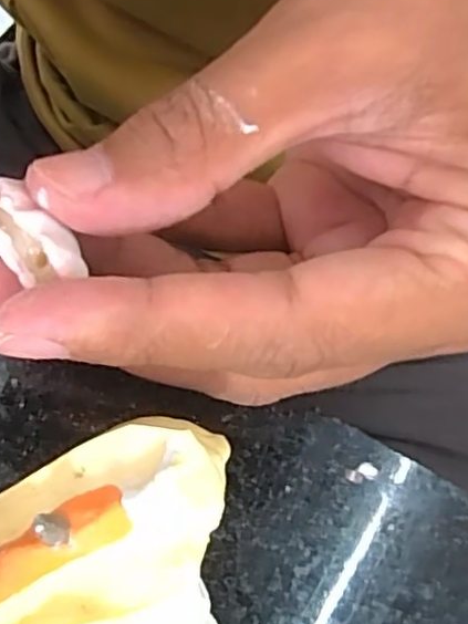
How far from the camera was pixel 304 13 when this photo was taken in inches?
4.63

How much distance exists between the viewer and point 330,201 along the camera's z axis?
6.07 inches

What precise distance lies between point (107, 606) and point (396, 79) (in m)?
0.097

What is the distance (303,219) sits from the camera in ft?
0.507

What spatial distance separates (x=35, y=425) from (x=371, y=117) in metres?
0.083

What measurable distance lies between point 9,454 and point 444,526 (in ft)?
0.278

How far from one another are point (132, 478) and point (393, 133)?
0.237 ft

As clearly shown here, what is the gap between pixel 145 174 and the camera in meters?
0.113

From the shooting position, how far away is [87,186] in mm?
111

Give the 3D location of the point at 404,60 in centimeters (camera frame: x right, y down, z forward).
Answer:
(2.7, -4.0, 11.9)

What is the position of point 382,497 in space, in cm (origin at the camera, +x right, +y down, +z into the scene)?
(2.8, 3.6, 13.3)

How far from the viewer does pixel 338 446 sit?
0.137 metres

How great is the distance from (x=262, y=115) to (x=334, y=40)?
0.016m

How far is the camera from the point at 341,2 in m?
0.118

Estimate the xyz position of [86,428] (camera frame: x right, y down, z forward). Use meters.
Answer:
(-0.029, 0.023, 0.135)

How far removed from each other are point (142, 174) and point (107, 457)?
0.149 ft

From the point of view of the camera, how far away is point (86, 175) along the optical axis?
0.111 m

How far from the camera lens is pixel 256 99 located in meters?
0.117
